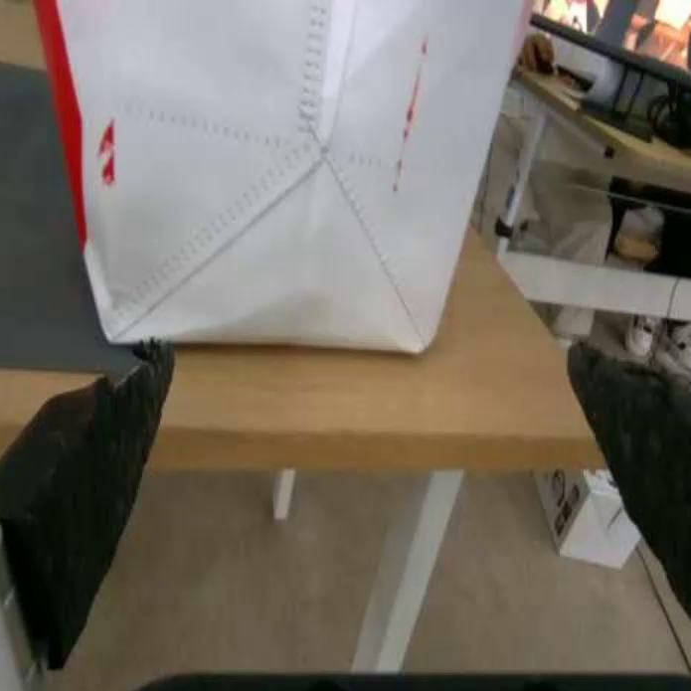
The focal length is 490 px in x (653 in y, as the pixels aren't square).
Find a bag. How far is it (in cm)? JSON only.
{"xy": [274, 155], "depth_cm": 25.2}
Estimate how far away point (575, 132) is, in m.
1.139
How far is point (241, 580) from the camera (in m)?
1.164
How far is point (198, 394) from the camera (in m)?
0.284
